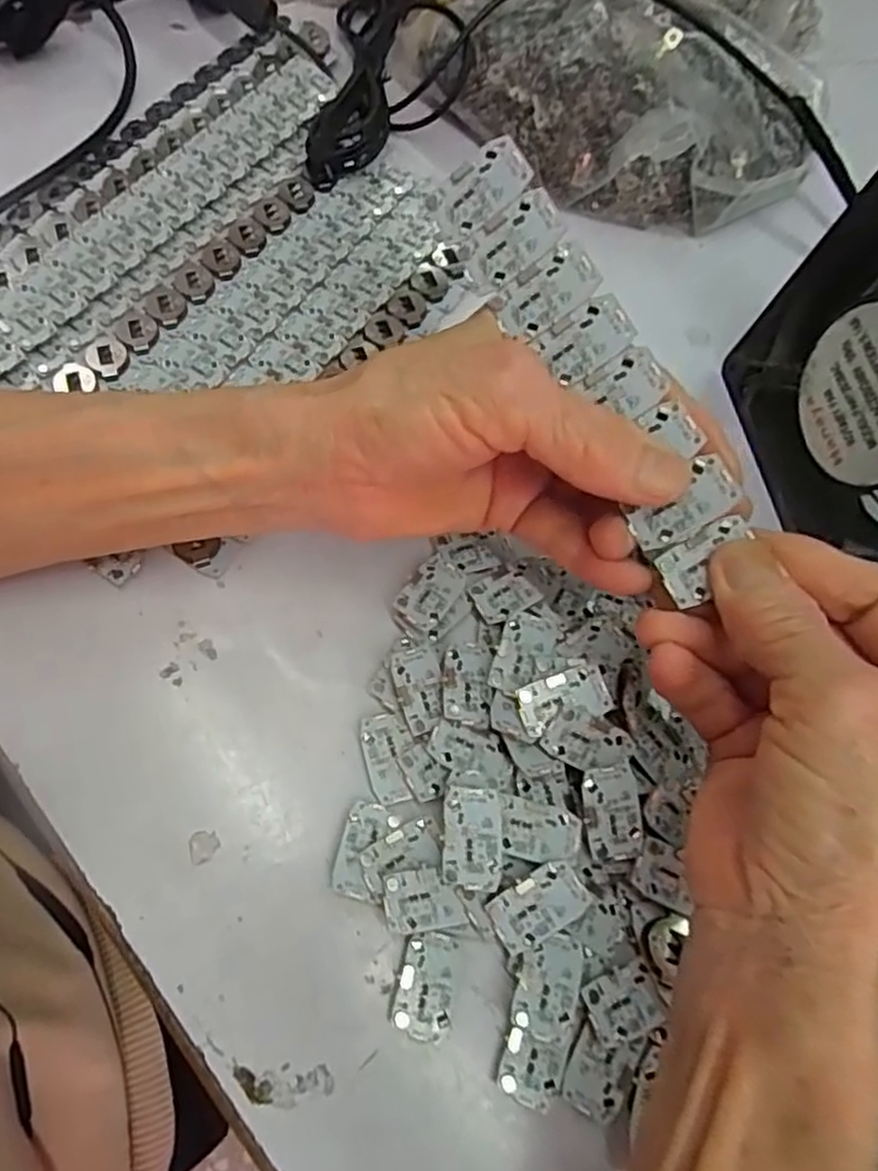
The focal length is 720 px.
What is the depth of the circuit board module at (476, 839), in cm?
22.3
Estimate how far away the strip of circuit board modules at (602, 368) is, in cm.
20.9
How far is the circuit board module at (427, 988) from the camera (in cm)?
22.1
